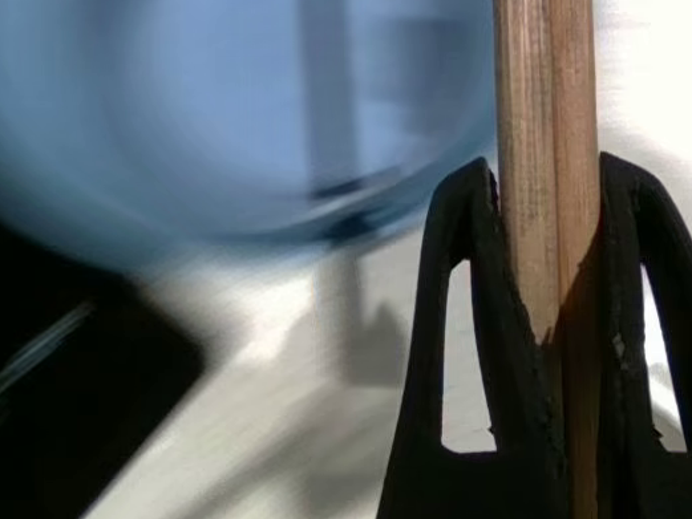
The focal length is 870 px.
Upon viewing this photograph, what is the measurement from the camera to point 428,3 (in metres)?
0.273

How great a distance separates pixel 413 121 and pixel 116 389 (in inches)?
4.90

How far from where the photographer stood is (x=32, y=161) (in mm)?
288

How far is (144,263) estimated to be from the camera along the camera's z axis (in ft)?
0.938

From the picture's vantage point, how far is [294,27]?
0.916 feet

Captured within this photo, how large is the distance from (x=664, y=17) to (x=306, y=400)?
17.0 cm

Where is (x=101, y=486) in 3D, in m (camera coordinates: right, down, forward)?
(-0.073, 0.069, 0.279)

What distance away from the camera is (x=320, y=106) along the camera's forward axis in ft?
0.911

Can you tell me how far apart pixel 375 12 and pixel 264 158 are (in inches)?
2.30

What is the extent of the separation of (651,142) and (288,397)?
0.462 ft

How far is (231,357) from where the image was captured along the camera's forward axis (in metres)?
0.280

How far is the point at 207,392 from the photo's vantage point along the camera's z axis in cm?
28.0

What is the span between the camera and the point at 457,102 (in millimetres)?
270

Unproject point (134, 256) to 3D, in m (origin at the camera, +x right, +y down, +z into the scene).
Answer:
(-0.065, -0.001, 0.286)

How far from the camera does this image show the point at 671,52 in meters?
0.269

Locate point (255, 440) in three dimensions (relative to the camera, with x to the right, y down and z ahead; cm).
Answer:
(-2.7, 5.5, 27.5)

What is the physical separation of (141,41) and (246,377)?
11.1cm
